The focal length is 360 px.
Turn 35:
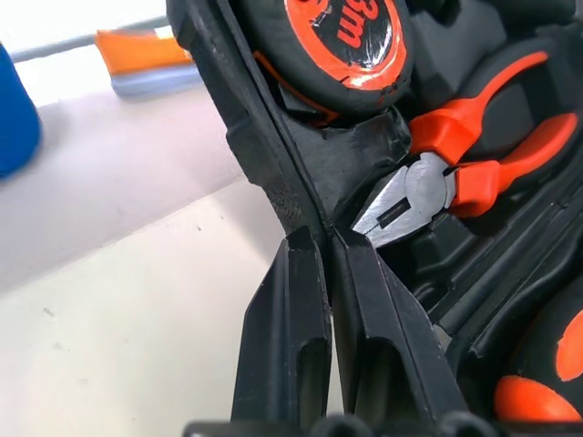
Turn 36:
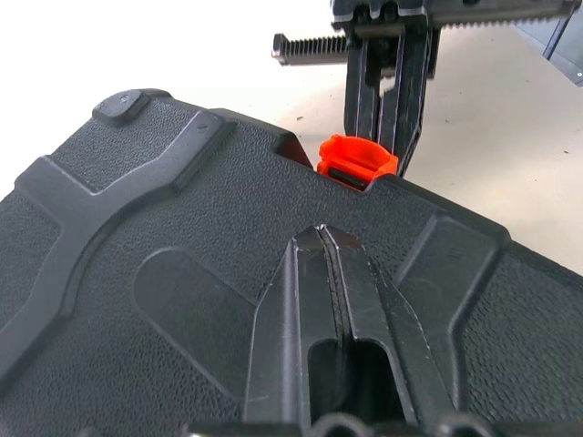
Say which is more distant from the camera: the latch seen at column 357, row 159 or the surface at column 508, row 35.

surface at column 508, row 35

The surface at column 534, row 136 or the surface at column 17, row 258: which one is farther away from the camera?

surface at column 534, row 136

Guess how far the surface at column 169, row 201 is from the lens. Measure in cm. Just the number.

13.3

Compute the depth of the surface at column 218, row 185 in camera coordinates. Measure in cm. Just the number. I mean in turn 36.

13.0

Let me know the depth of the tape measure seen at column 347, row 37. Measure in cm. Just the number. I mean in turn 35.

10.1

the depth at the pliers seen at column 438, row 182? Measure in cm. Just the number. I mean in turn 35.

12.2

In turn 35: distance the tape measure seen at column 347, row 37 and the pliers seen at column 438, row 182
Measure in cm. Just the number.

5.6

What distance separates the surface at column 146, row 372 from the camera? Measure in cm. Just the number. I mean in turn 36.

10.0

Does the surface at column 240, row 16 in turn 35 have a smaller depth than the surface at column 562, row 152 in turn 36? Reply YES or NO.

YES

